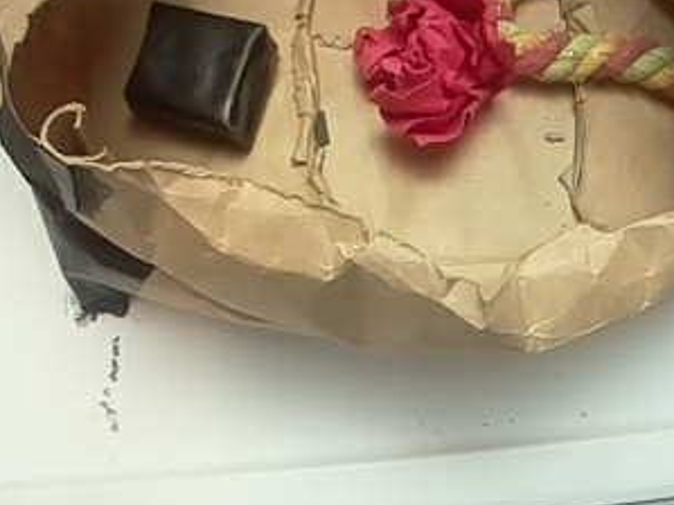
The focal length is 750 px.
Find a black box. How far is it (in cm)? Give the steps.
Pixel: (206, 75)
Edge pixels: (138, 54), (270, 94)
Size in the image = √((270 - 138)² + (94 - 54)²) = 138 px
True size ≈ 5.0 cm
Depth = focal length · true size / size in the image = 750 · 5.0 / 138 = 27.2 cm
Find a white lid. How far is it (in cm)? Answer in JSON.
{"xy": [415, 429], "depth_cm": 28.1}
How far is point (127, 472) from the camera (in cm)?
28.3
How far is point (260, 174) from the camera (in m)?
0.285
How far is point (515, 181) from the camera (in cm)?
28.5
